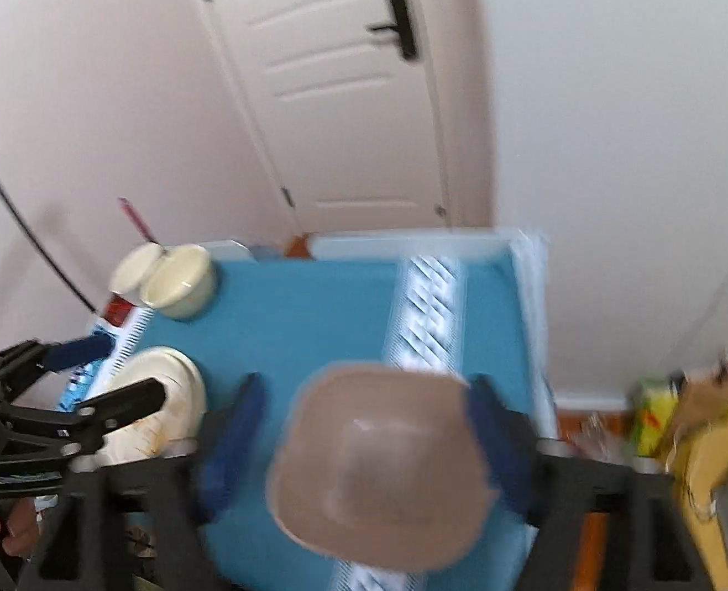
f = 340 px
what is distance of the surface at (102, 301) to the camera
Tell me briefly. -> About 82.2 centimeters.
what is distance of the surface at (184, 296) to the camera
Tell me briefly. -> About 43.6 centimeters.
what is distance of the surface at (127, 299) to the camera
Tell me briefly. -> About 49.1 centimeters.
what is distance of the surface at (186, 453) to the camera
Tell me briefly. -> About 7.4 centimeters.
